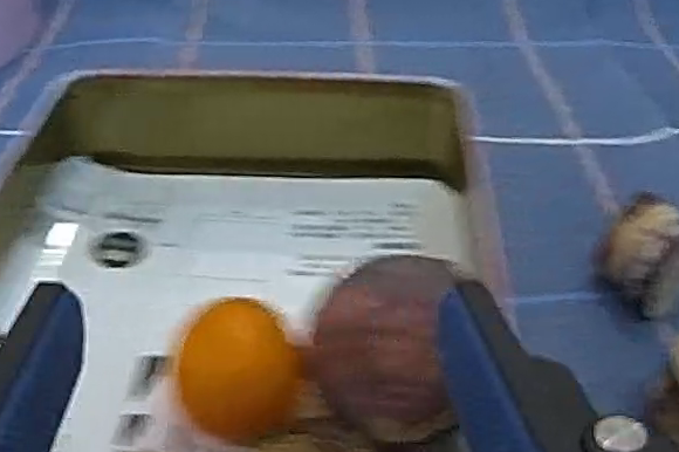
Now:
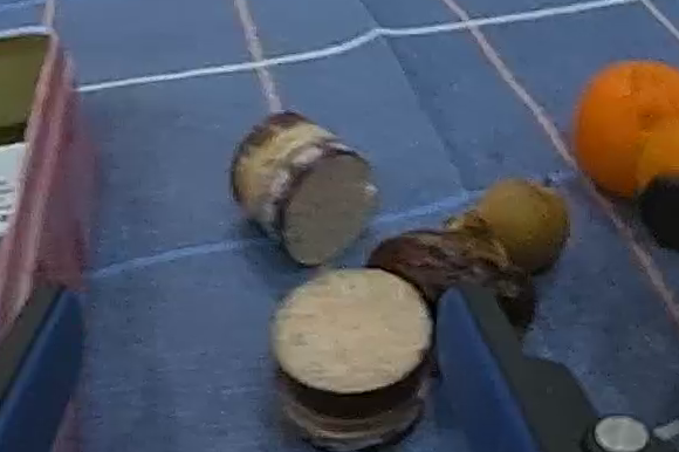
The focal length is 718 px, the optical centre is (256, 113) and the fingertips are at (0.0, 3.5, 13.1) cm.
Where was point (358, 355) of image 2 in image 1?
out of view
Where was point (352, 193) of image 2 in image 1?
out of view
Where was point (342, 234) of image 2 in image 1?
[678, 296]
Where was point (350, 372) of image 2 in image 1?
out of view
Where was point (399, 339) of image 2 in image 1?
out of view
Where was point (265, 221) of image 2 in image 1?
[627, 278]
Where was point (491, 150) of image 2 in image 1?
out of view
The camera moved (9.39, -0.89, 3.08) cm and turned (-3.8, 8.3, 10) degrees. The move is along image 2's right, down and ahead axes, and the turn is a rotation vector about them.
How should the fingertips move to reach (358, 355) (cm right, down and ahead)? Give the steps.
Same point in image 1: out of view, so can't triangulate
Estimated depth ≈ 13.9 cm
Right of the camera ≈ 2.1 cm
Down from the camera ≈ 4.9 cm
From the fingertips = (right, down, depth) - fingertips = (2.1, 4.9, 13.9) - (0.0, 3.5, 13.1) = (2.1, 1.4, 0.8) cm
Between the fingers? maybe
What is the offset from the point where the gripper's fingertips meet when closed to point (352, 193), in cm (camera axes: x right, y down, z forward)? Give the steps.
Same point in image 1: out of view, so can't triangulate
Estimated depth ≈ 19.3 cm
Right of the camera = (x - centre x) * depth / focal length = (352 - 256) * 19.3 / 718 = 2.6 cm
Down from the camera = (y - centre y) * depth / focal length = (193 - 113) * 19.3 / 718 = 2.2 cm
From the fingertips = (right, down, depth) - fingertips = (2.6, 2.2, 19.3) - (0.0, 3.5, 13.1) = (2.6, -1.3, 6.2) cm
Between the fingers? no
